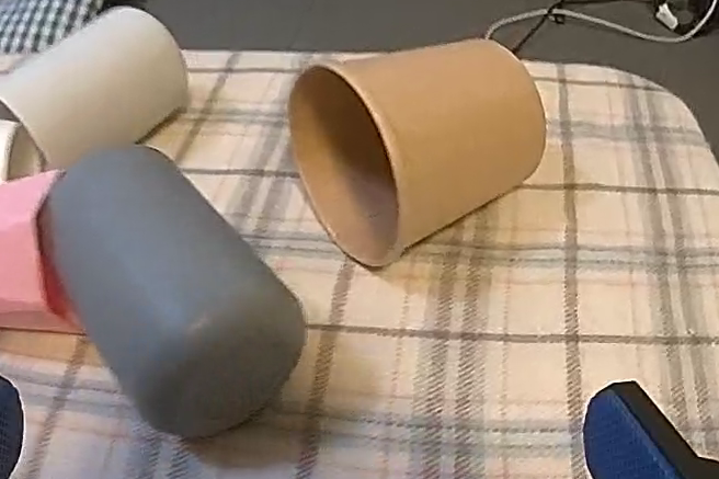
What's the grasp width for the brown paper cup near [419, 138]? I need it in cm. About 7.4 cm across.
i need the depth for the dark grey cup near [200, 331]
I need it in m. 0.203 m or so.
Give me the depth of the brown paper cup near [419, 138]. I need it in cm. Somewhere near 24.9 cm.
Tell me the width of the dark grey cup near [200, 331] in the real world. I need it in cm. Maybe 6.5 cm.
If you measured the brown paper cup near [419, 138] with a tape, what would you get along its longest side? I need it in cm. Somewhere around 11.5 cm.
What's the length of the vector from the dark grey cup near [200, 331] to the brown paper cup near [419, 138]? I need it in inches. Best guess: 4.2 in.
